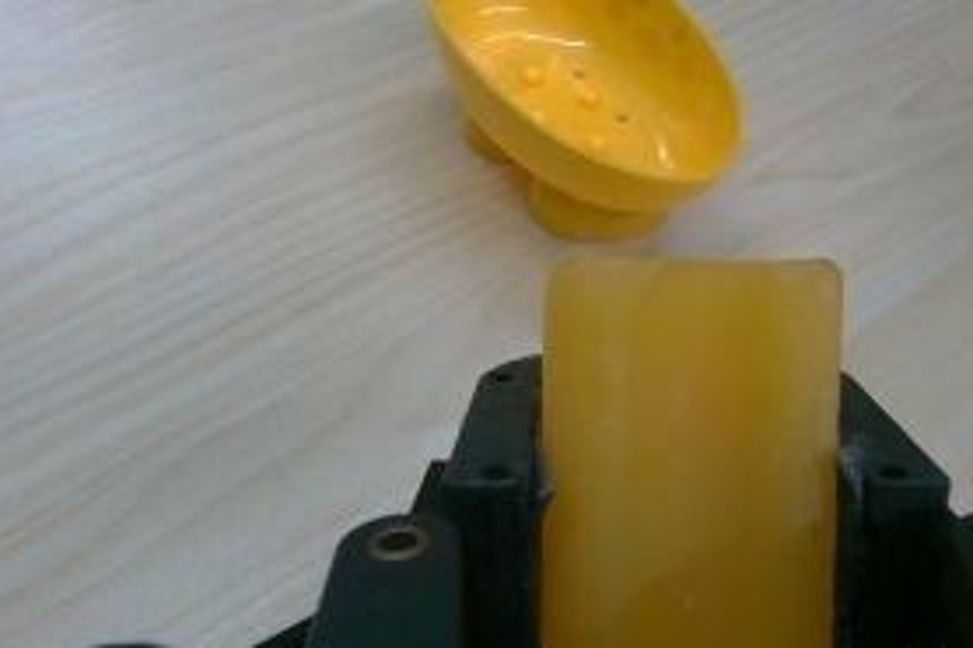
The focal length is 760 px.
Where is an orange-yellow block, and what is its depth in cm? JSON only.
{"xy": [694, 345], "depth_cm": 7.7}
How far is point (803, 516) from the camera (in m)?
0.079
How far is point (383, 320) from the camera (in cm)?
23.2
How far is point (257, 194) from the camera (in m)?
0.244
